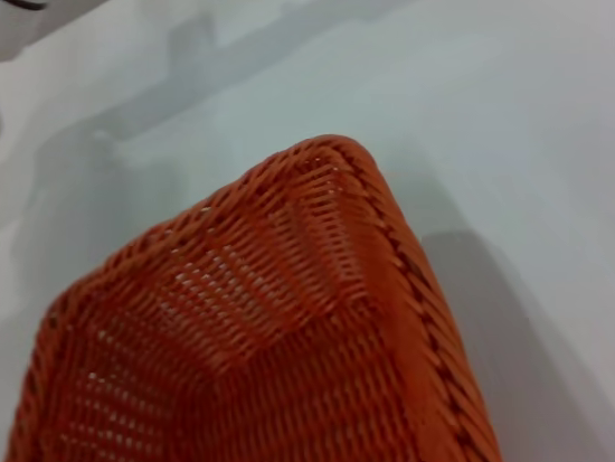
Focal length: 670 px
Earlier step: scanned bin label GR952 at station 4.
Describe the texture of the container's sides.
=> The sides have a woven, wicker-like texture with small gaps between the strands.
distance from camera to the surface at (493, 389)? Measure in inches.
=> About 13.6 inches
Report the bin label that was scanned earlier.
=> The scanned bin label was GR952.
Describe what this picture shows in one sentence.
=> An empty-looking reddish-orange woven basket sits on a pale, smooth surface with soft shadows around it.
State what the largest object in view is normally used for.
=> It is normally used for holding or carrying items.
